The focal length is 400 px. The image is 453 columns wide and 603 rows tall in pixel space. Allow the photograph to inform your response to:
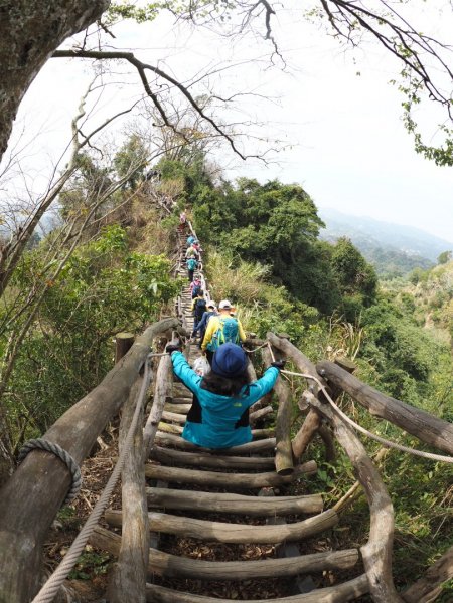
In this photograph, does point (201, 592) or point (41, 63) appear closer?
point (41, 63)

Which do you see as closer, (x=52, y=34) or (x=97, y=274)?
(x=52, y=34)

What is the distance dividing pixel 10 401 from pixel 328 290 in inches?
709

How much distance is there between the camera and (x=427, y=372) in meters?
20.0

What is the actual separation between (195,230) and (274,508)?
16.9m

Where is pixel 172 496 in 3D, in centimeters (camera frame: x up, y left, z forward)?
(-144, 40, 295)

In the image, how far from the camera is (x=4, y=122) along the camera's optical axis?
1.36 meters

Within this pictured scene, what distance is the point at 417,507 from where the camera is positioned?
298cm

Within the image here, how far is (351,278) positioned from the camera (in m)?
23.0

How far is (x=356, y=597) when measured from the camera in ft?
6.95

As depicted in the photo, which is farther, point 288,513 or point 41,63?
point 288,513

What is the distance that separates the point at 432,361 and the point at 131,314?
19.0 m

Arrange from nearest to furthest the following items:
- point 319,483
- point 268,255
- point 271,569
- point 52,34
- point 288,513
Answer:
point 52,34 < point 271,569 < point 288,513 < point 319,483 < point 268,255

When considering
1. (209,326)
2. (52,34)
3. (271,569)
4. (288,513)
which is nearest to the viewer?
(52,34)

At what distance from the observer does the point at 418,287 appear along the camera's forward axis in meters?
50.8

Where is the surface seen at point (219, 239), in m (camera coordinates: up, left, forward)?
(2.97, 0.31, 19.22)

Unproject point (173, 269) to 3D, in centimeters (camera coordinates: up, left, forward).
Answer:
(125, 209, 1580)

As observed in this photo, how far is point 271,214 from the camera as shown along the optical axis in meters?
19.8

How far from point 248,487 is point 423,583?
1.58m

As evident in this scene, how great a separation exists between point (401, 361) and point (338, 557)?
18.8 metres

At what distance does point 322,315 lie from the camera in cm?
1934

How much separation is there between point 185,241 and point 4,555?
18352 mm

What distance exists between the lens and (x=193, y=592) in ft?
8.31
